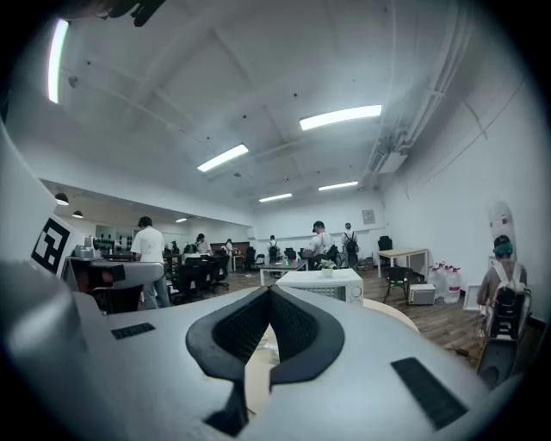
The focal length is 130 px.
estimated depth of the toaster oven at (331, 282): 53.0 cm
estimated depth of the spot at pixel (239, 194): 500.3 cm
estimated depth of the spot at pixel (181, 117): 180.4 cm
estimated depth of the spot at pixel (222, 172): 362.8 cm
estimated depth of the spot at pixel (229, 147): 283.0 cm
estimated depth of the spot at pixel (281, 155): 300.8 cm
